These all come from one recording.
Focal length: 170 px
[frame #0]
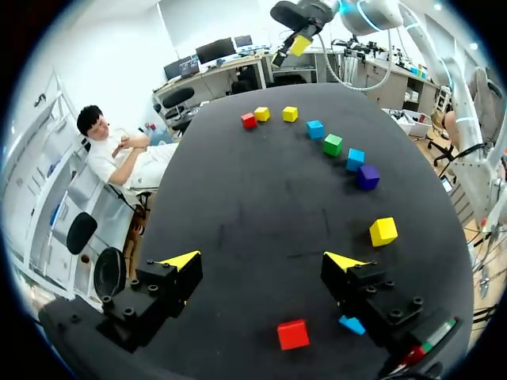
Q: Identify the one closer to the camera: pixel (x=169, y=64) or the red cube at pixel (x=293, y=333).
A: Of the red cube at pixel (x=293, y=333) and pixel (x=169, y=64), the one nearer the lens is the red cube at pixel (x=293, y=333).
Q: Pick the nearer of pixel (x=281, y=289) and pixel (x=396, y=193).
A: Looking at pixel (x=281, y=289) and pixel (x=396, y=193), the camera sits closer to pixel (x=281, y=289).
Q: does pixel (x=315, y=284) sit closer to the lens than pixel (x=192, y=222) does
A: yep
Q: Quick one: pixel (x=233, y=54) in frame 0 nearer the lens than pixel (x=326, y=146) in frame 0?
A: nope
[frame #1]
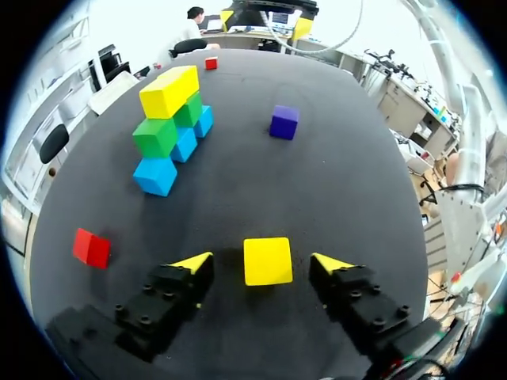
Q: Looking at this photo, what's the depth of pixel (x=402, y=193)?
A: The depth of pixel (x=402, y=193) is 18.3 centimetres.
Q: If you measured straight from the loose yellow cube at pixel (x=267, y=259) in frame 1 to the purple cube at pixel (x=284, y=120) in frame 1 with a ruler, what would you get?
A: distance from the loose yellow cube at pixel (x=267, y=259) in frame 1 to the purple cube at pixel (x=284, y=120) in frame 1 is roughly 15.4 centimetres
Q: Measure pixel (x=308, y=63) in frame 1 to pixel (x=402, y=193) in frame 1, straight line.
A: The actual distance between pixel (x=308, y=63) in frame 1 and pixel (x=402, y=193) in frame 1 is close to 53.5 centimetres.
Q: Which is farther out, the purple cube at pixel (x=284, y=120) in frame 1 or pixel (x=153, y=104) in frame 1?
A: Of the purple cube at pixel (x=284, y=120) in frame 1 and pixel (x=153, y=104) in frame 1, the camera is farther from the purple cube at pixel (x=284, y=120) in frame 1.
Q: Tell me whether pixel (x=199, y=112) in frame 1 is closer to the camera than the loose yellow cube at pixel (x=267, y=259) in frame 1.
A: nope
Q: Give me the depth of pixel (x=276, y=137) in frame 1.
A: The depth of pixel (x=276, y=137) in frame 1 is 20.5 centimetres.
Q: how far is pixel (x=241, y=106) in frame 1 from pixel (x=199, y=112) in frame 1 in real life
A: The distance of pixel (x=199, y=112) in frame 1 from pixel (x=241, y=106) in frame 1 is about 9.5 centimetres.
